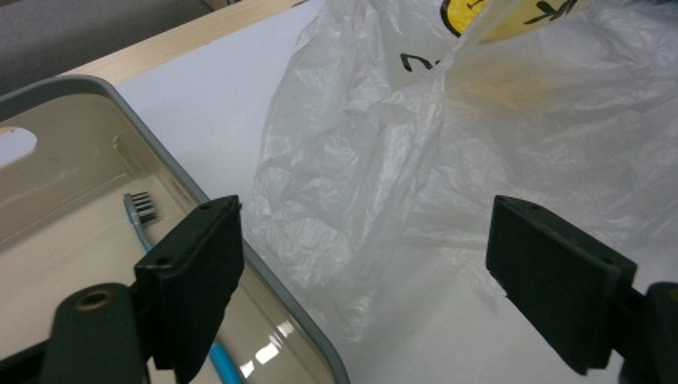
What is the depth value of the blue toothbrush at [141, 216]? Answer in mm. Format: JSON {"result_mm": 248}
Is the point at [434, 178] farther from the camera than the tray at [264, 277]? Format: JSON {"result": true}
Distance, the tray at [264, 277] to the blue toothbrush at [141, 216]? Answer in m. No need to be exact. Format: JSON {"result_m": 0.16}
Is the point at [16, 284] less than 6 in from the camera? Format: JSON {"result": false}
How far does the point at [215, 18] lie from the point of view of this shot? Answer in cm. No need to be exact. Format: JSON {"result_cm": 45}
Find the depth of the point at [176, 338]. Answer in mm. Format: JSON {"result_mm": 67}
